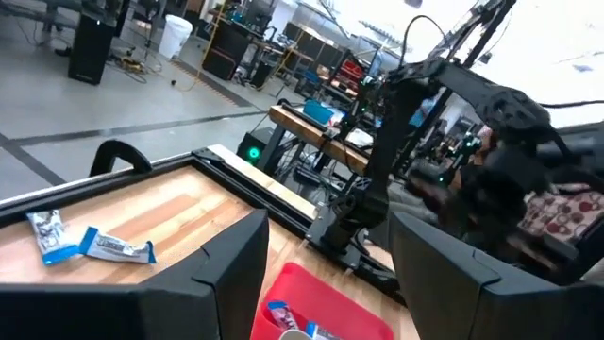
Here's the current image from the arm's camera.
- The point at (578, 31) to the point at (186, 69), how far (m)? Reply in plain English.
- My estimate is 5.32m.
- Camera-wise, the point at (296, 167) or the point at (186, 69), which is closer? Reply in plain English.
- The point at (296, 167) is nearer.
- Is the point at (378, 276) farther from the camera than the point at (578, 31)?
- no
